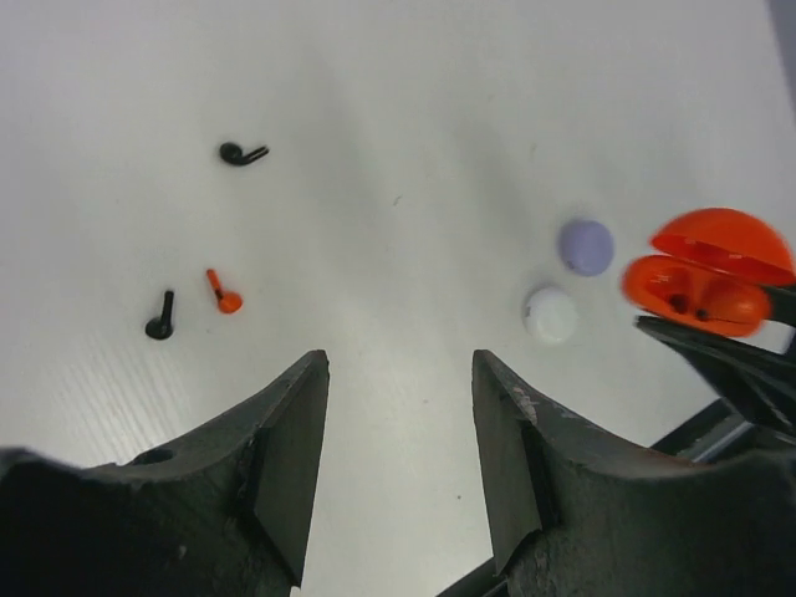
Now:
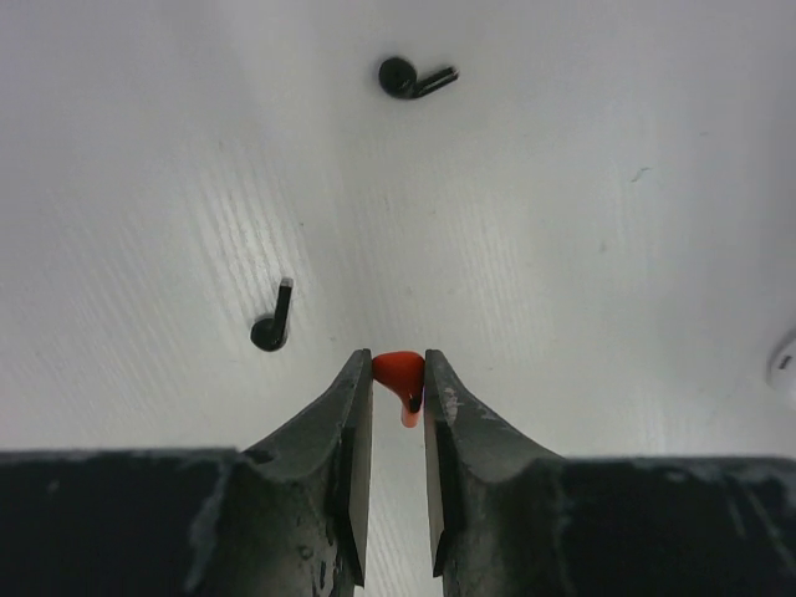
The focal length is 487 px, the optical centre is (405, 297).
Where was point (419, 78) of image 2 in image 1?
[245, 153]
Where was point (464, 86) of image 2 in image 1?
[274, 158]
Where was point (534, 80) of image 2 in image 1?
[317, 151]
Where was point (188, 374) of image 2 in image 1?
[95, 371]
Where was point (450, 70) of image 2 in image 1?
[264, 147]
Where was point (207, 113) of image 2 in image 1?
[108, 182]
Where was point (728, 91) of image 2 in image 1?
[434, 150]
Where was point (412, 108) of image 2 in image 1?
[244, 172]
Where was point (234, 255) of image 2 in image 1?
[130, 273]
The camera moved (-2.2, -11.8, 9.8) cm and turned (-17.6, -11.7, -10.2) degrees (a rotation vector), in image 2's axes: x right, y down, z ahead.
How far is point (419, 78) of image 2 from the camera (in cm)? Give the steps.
In image 1: (245, 153)
Lens distortion: small
Corrected for the turn = (245, 153) rotated by (17.6, 11.7, 10.2) degrees = (378, -43)
Parallax in y = -43 - 78 = -121 px
Pixels from centre = -43 - 297 = -340 px
Depth = (focal length * move down - pixels from centre * move ahead) / parallax = (487 * (-11.8) - (-340) * 9.8) / (-121) = (-5746.6 - (-3332)) / (-121) = -2414.6 / (-121) = 20.0 cm
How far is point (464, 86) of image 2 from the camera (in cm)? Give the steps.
In image 1: (274, 158)
Lens distortion: small
Corrected for the turn = (274, 158) rotated by (17.6, 11.7, 10.2) degrees = (409, -34)
Parallax in y = -34 - 86 = -120 px
Pixels from centre = -34 - 297 = -331 px
Depth = (focal length * move down - pixels from centre * move ahead) / parallax = (487 * (-11.8) - (-331) * 9.8) / (-120) = (-5746.6 - (-3243.8)) / (-120) = -2502.8 / (-120) = 20.9 cm
